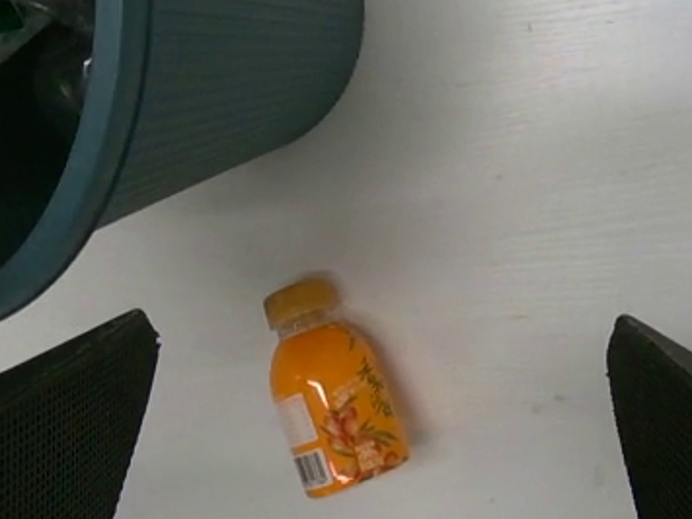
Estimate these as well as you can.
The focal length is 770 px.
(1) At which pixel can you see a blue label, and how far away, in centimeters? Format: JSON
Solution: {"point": null, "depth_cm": null}
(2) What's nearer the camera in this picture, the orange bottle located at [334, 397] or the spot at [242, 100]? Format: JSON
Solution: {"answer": "spot at [242, 100]"}
